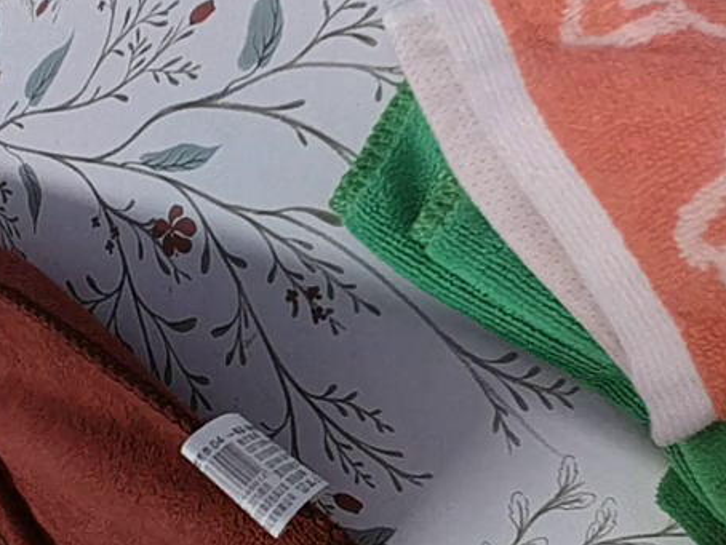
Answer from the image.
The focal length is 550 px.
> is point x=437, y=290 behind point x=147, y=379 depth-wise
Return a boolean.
false
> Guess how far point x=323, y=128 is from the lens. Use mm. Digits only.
140
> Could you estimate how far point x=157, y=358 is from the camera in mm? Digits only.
162
